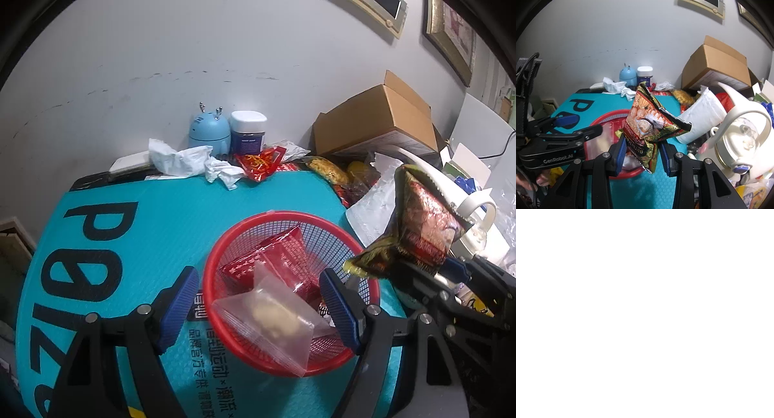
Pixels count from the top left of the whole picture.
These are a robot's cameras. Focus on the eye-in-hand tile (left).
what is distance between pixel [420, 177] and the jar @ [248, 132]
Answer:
32.1 centimeters
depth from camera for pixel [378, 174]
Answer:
30.0 centimeters
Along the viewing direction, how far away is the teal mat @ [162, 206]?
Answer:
29.4 centimeters
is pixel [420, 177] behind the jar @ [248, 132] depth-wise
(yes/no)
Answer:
No
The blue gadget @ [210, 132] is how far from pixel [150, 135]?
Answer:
14.8 centimeters
